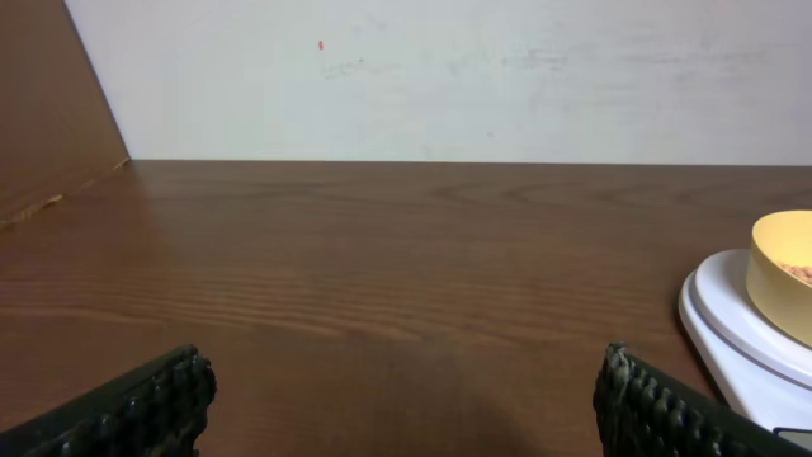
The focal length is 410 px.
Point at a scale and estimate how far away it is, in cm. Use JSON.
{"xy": [756, 361], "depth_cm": 25.4}
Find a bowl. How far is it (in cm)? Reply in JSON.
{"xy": [779, 292], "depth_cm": 24.6}
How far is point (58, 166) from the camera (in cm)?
55.5
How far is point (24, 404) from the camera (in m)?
0.275
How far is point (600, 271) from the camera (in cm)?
37.3
